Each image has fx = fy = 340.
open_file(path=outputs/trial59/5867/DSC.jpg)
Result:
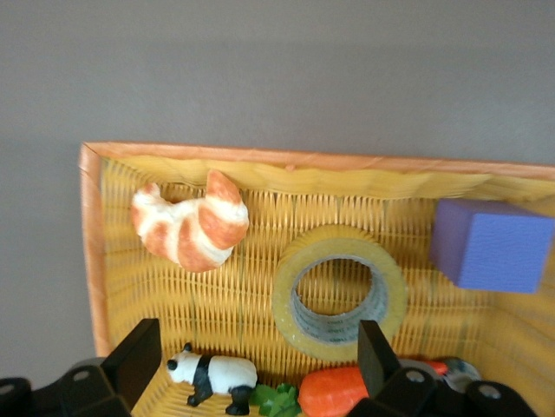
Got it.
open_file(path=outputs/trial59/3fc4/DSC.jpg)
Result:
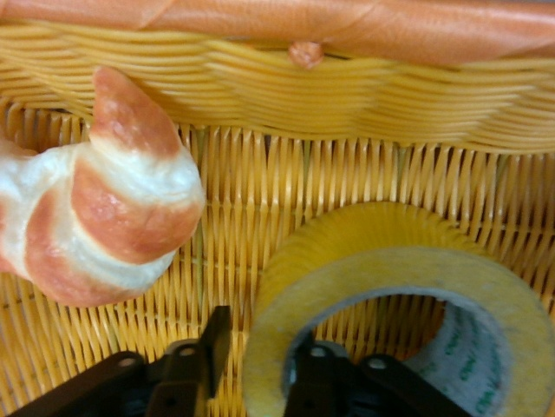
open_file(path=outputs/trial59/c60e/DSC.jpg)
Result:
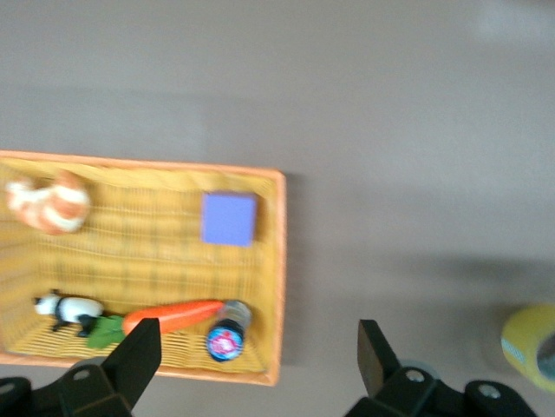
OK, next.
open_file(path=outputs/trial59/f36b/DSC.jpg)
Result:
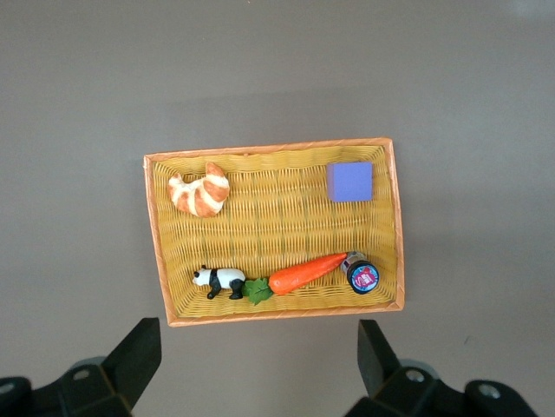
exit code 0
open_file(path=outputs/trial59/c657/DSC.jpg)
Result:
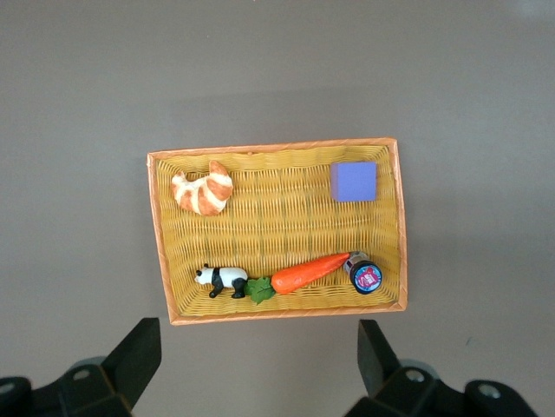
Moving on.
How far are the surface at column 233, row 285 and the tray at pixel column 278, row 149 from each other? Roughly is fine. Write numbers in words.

Two hundred forty-two millimetres

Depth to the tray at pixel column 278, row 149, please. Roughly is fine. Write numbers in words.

Five hundred twenty-eight millimetres

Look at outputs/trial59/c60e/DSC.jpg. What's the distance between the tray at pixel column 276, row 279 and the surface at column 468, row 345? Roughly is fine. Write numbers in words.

Three hundred twenty millimetres

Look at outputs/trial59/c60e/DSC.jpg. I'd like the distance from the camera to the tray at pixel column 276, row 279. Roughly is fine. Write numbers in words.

Four hundred twenty-six millimetres

